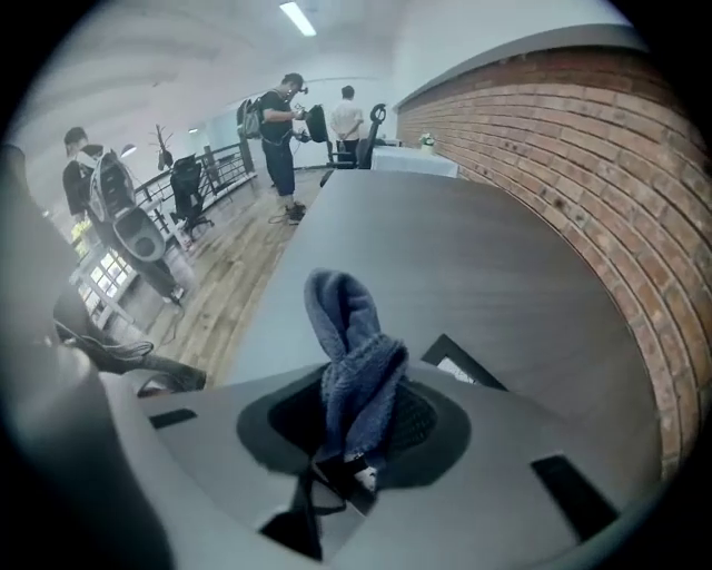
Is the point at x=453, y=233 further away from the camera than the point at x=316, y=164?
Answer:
Nope.
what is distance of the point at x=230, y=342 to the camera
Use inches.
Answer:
35.7
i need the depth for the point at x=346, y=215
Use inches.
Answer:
13.3
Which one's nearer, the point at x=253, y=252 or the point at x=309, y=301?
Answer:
point at x=309, y=301
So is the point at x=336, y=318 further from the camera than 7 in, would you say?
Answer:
Nope.
